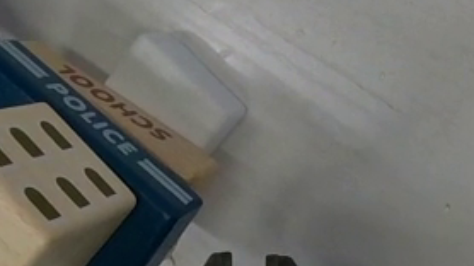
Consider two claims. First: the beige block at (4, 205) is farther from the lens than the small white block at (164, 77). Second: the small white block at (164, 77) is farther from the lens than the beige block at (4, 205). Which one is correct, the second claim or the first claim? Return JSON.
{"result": "the second claim"}
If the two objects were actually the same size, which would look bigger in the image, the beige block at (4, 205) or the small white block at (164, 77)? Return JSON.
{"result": "the beige block"}
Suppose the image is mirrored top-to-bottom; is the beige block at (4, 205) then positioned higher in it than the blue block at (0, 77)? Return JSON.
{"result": "yes"}
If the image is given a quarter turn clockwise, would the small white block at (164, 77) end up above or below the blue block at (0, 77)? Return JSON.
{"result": "below"}
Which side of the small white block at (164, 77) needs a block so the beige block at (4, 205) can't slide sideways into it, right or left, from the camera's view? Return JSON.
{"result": "left"}
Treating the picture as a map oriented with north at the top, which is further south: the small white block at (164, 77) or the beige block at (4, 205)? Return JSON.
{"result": "the beige block"}
